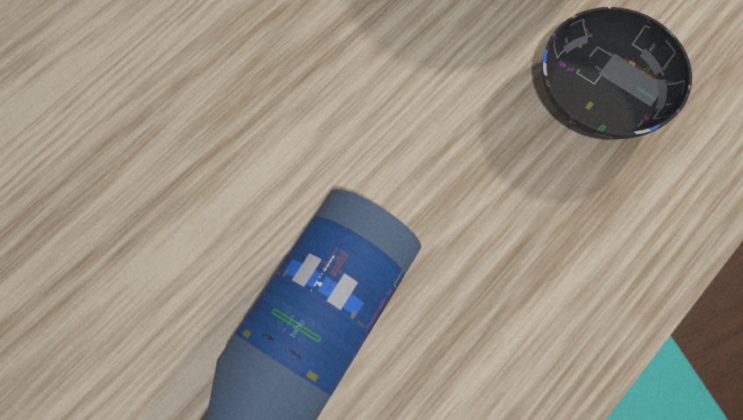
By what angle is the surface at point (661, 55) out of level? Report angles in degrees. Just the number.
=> 61
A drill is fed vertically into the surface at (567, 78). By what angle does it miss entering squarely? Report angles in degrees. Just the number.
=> 0
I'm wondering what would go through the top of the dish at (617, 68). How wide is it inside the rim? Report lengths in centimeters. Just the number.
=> 7
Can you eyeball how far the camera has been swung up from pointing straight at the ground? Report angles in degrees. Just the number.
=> 19
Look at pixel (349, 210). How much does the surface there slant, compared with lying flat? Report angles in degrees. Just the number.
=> 18
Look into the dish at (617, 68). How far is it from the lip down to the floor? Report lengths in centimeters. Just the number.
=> 2
